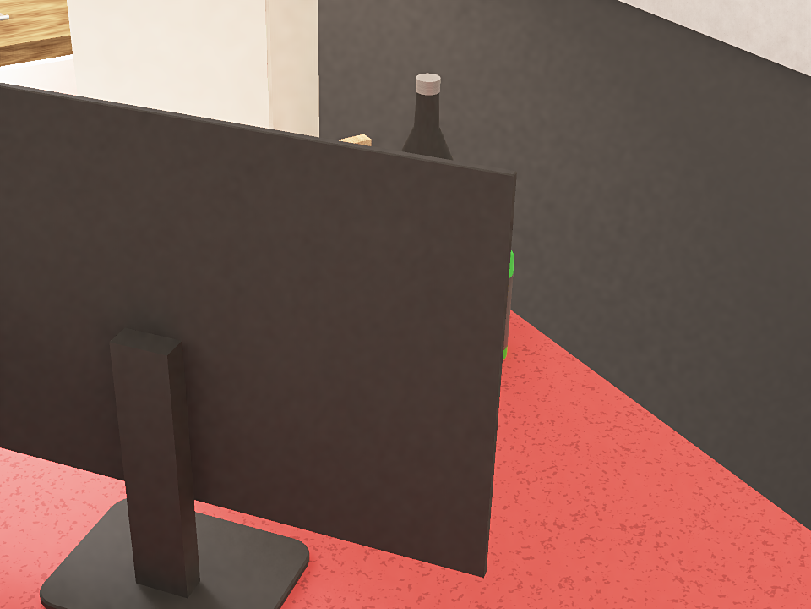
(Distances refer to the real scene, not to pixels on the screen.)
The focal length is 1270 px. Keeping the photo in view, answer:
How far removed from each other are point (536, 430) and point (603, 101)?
10.443 ft

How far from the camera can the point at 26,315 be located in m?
1.123

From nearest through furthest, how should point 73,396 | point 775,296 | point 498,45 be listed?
point 73,396
point 775,296
point 498,45

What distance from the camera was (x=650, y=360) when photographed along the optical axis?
3.021 metres

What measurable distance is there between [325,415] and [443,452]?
0.105 meters

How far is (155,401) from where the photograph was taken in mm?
1080

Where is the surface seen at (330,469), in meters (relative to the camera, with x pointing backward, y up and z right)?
(-1.083, -0.141, -0.064)

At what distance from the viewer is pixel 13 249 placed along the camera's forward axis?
109.0 centimetres

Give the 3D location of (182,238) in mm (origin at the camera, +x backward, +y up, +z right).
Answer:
(-1020, 53, -179)

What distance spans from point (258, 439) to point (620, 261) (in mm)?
2463

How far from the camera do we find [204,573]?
1.217 metres

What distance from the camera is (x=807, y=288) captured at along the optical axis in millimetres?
3344

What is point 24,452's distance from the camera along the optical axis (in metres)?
1.211

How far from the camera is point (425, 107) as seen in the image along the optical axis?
156.6 cm

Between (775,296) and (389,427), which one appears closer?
(389,427)

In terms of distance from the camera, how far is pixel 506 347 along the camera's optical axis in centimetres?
156.9

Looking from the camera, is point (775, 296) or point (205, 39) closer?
point (205, 39)

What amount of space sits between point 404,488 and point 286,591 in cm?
21.1

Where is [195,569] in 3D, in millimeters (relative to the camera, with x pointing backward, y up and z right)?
(-1192, -249, -197)

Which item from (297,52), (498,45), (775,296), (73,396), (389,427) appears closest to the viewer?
(389,427)

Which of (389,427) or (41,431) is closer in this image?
(389,427)

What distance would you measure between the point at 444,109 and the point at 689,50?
3.887 feet

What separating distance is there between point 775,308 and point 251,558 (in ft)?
7.561
